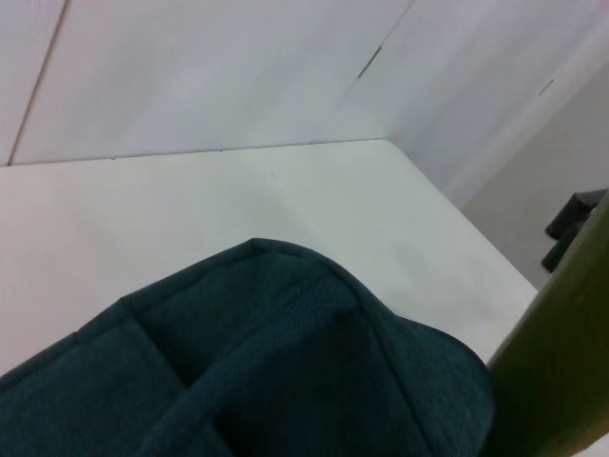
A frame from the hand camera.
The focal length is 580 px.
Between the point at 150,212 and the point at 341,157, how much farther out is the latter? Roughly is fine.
27 cm
